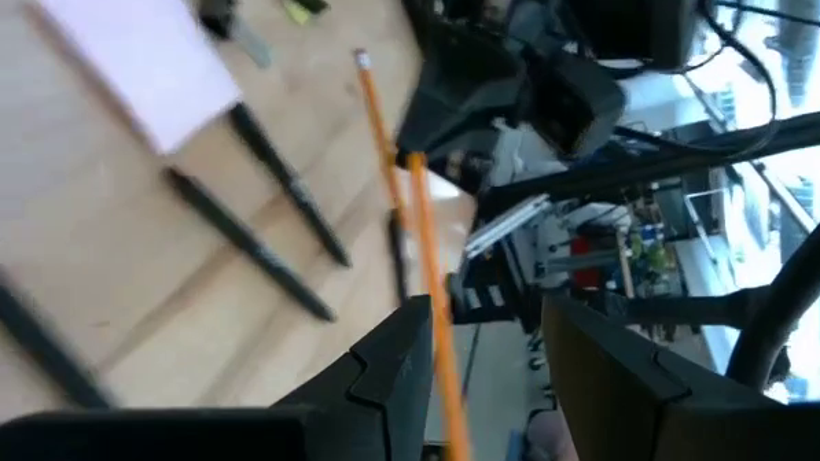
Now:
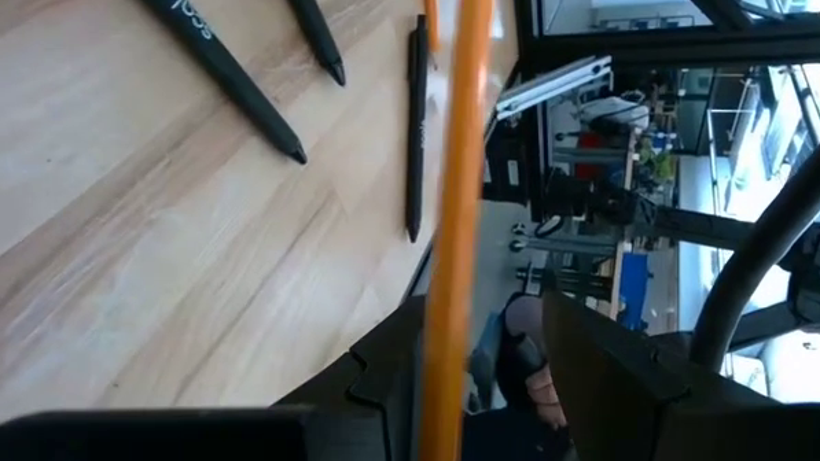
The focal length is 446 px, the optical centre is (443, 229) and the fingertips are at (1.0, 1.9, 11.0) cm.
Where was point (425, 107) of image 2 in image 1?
[408, 267]
